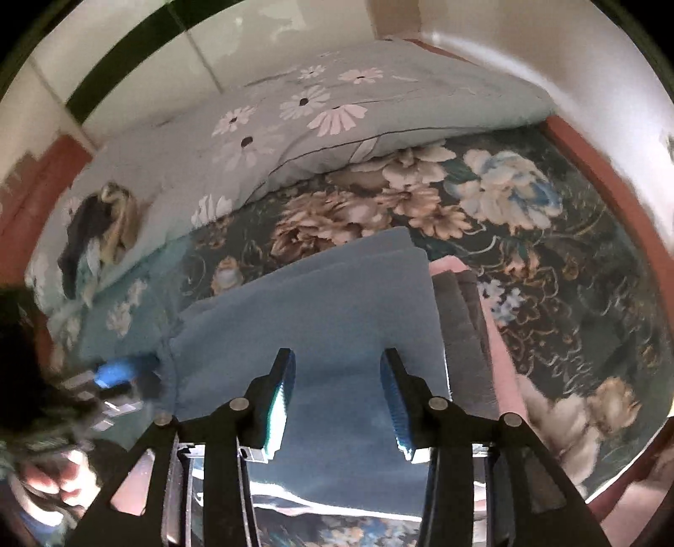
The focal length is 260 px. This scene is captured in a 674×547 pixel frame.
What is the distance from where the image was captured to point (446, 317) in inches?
6.31

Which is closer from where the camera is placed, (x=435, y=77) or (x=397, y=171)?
(x=397, y=171)

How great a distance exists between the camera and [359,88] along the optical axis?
52.5 cm

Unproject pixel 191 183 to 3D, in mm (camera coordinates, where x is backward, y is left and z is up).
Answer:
(-512, 345, 252)

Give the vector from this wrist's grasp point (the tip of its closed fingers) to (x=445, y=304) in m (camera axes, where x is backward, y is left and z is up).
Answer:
(-0.034, -0.073, 0.026)

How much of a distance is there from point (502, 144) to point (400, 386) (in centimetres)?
50.2

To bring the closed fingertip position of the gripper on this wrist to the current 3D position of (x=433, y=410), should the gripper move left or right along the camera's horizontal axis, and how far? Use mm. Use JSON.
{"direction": "right", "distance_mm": 30}

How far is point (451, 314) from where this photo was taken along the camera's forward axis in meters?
0.161

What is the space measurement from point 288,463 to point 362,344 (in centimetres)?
7.5

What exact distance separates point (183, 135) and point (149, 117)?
0.735 meters

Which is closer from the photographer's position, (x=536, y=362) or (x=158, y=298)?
(x=536, y=362)

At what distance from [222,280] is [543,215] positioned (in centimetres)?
51.5

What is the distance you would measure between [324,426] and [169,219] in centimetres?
58.3

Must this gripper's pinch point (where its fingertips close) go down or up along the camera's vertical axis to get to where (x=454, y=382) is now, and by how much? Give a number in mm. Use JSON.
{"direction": "down", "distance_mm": 24}

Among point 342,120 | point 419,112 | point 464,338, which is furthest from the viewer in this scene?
point 342,120

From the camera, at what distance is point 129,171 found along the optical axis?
80.9 cm

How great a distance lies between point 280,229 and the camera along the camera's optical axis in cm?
40.5

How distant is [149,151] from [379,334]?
1373mm

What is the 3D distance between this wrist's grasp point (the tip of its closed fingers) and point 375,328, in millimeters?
25

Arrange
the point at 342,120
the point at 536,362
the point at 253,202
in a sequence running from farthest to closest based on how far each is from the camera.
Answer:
1. the point at 253,202
2. the point at 342,120
3. the point at 536,362

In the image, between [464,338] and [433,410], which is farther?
[464,338]

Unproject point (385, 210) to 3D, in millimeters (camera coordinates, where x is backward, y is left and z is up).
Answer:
(-361, -73, 115)

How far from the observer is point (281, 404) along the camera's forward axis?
85mm

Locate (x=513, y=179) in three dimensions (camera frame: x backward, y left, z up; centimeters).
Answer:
(-31.7, -28.7, 17.6)

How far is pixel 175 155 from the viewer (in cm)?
70.7

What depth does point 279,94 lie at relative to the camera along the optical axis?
0.675 meters

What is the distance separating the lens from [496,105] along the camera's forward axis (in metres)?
0.322
